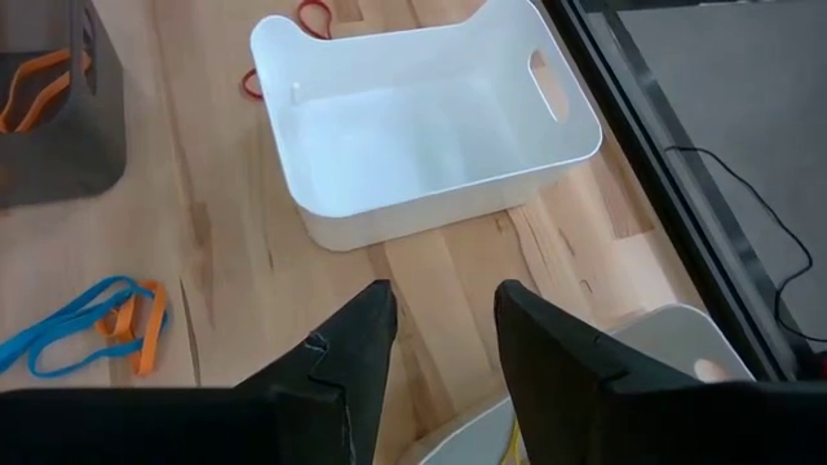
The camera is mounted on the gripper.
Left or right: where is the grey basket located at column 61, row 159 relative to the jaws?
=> Left.
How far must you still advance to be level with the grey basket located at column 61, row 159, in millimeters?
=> Roughly 134 mm ahead of the tips.
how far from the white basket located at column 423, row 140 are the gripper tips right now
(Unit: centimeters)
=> approx 23.8 cm
